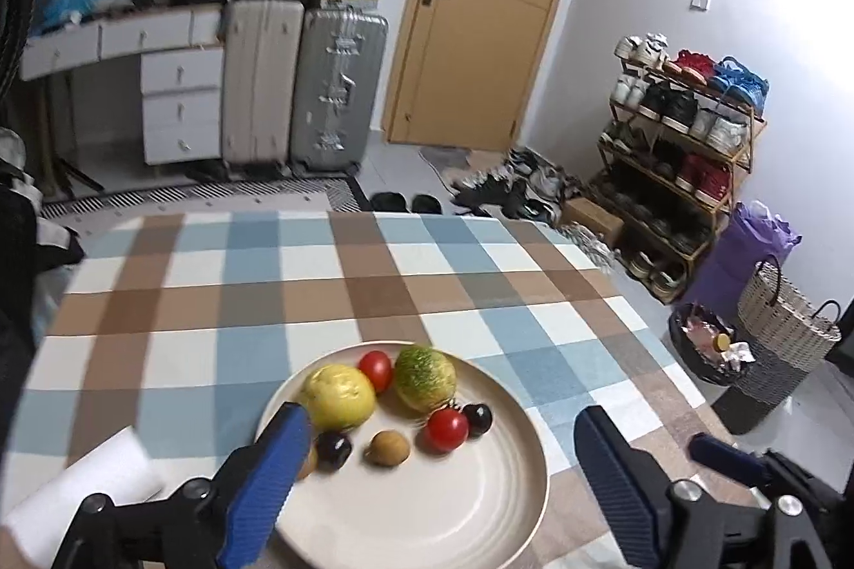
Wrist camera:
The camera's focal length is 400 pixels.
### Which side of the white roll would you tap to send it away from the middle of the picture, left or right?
Right

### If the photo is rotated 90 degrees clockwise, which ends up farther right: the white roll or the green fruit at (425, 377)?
The green fruit

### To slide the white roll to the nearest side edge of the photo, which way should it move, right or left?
Left

